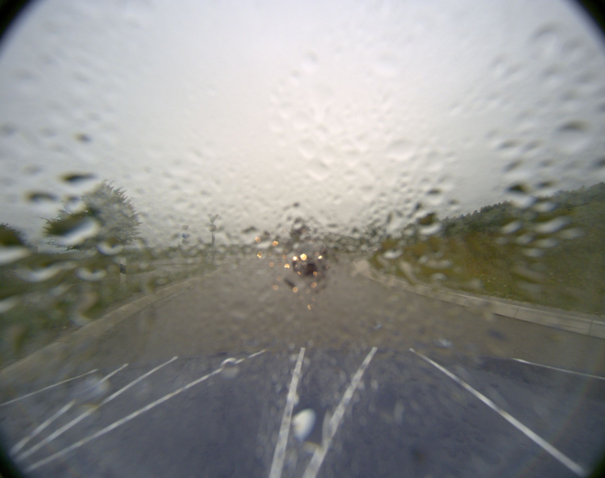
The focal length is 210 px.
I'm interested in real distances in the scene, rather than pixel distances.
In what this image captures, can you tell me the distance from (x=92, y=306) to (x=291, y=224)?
29.9 meters

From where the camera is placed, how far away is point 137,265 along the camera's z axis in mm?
14885

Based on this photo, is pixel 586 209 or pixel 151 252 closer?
pixel 586 209

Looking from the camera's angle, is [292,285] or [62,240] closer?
[292,285]

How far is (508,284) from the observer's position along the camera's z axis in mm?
5704

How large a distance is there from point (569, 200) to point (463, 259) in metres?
53.8

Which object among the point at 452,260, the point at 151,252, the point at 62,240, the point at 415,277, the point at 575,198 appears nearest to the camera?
the point at 415,277

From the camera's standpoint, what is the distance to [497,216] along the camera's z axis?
2901 inches

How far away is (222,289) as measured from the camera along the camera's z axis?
7715mm

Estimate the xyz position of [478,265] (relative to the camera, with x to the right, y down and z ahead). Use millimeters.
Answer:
(6151, 847, 7466)

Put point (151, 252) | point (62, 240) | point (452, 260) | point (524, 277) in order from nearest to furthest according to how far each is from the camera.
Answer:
point (524, 277) < point (452, 260) < point (62, 240) < point (151, 252)

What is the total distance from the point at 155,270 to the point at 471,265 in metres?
17.2

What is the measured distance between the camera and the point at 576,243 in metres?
7.88

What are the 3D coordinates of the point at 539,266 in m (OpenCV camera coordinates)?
(6.94, 0.75, 6.26)

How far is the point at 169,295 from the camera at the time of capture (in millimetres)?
6774

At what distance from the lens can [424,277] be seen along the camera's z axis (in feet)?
24.0

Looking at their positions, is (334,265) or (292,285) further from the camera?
(334,265)

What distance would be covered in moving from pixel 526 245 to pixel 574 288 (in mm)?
4125

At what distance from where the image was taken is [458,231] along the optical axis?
13894mm

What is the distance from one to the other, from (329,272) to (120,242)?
15986mm

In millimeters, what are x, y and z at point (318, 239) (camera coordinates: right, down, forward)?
(2574, -396, 37507)

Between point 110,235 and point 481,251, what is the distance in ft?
70.7

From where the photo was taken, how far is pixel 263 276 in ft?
33.7
